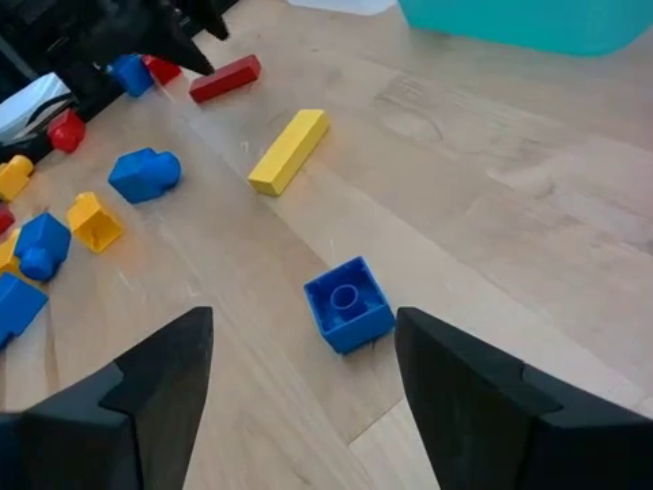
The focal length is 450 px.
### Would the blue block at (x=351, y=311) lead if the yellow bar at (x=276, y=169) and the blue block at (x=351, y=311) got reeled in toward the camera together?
Yes.

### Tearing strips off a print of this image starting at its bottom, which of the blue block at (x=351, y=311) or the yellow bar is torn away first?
The blue block.

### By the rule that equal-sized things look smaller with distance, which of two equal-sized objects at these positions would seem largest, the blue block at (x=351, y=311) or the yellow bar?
The blue block.

